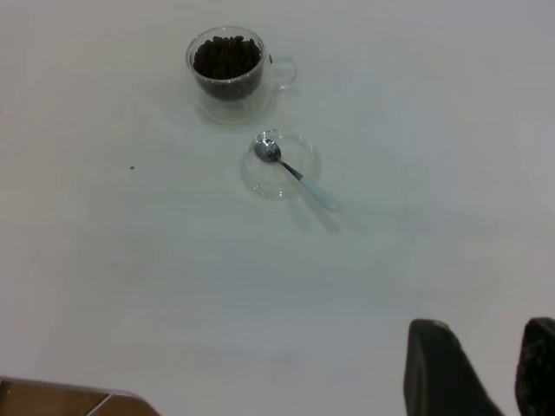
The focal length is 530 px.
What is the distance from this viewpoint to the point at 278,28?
0.68 metres

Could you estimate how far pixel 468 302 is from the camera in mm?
476

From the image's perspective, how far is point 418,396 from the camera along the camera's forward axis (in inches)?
4.22

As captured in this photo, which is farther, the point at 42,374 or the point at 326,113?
the point at 326,113

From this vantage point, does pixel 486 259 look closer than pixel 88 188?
Yes

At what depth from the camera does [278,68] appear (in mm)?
640

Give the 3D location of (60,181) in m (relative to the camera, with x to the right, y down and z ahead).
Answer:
(-0.230, -0.035, 0.574)

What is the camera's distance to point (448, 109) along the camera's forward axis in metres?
0.59

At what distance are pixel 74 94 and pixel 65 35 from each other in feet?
0.37

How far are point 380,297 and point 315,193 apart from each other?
0.420 feet

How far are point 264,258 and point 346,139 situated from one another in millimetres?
168

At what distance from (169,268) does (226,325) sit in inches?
3.27

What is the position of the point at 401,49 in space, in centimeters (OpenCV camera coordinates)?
(15.5, -19.9, 64.2)

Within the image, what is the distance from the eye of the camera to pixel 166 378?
1.504 ft

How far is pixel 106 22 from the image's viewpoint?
0.70 meters

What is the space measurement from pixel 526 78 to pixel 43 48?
1.940 feet

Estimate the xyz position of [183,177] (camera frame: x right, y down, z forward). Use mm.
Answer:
(-97, -40, 567)

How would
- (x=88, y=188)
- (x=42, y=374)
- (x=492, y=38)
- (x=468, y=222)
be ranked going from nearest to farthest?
(x=42, y=374) < (x=468, y=222) < (x=88, y=188) < (x=492, y=38)

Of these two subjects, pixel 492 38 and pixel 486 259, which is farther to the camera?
pixel 492 38

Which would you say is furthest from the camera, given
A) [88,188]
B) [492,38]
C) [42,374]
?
[492,38]

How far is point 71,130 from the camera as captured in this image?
0.61 meters

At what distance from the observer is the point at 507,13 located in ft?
2.18

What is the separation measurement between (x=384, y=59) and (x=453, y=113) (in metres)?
0.11
